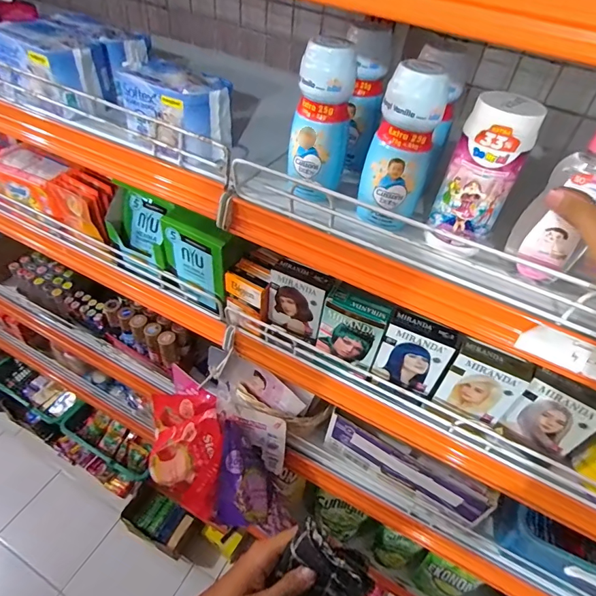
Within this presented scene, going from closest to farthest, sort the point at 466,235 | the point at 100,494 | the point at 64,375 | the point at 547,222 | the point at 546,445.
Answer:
the point at 547,222
the point at 466,235
the point at 546,445
the point at 64,375
the point at 100,494

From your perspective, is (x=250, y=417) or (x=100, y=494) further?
(x=100, y=494)

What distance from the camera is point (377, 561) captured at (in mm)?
808

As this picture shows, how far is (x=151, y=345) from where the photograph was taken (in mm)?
760

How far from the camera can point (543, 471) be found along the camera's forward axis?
42.6 centimetres

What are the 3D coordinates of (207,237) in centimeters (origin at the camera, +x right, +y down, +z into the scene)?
(-10.4, -6.9, 47.1)

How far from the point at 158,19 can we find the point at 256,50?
207 mm

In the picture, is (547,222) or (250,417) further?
(250,417)

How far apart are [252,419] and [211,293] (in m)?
0.198

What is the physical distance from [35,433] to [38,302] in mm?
866

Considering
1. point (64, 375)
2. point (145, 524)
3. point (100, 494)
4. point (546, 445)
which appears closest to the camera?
point (546, 445)

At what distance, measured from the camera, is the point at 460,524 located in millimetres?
554

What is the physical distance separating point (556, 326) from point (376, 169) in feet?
0.613

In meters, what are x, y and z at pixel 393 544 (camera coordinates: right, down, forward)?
(0.179, 0.462, 0.771)

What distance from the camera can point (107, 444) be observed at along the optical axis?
115.7cm

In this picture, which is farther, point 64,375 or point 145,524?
point 145,524

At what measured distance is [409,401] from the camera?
466 millimetres

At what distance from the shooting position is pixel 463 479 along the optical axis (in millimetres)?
541

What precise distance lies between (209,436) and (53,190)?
1.340 ft

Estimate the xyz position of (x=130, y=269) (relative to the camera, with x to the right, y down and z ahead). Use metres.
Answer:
(-0.242, -0.041, 0.594)

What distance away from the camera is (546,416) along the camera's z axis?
392 mm

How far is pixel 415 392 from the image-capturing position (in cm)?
45.6

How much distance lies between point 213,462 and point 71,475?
1.160 metres
